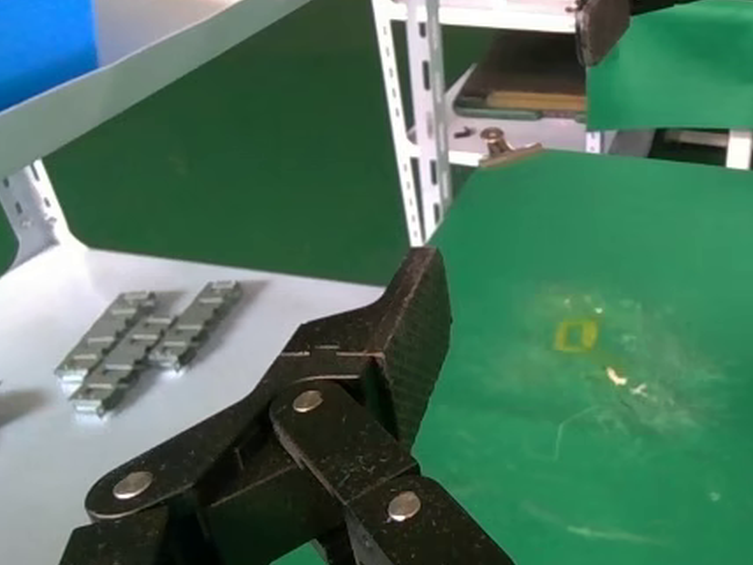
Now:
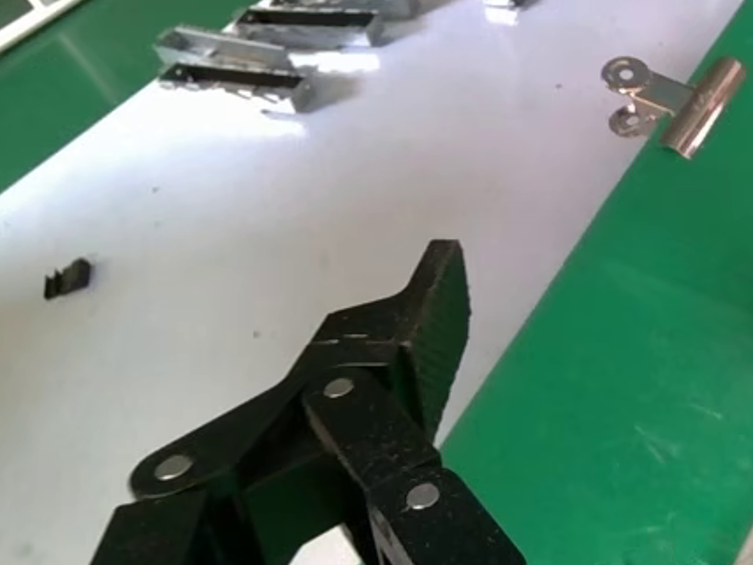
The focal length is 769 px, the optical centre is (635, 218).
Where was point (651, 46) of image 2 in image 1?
hidden
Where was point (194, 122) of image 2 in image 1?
out of view
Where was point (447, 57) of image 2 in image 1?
[12, 485]
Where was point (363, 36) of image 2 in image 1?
out of view
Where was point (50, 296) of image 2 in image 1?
out of view
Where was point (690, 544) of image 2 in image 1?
out of view
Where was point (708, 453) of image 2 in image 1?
out of view
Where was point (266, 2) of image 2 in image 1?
out of view
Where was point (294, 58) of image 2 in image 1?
out of view
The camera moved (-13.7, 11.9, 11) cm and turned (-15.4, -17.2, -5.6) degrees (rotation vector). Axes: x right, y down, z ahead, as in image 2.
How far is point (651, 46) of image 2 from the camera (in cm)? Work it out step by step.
In image 1: hidden, so can't triangulate
Estimated depth ≈ 60.6 cm
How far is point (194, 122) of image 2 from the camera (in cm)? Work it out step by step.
In image 1: out of view, so can't triangulate
Estimated depth ≈ 58.4 cm
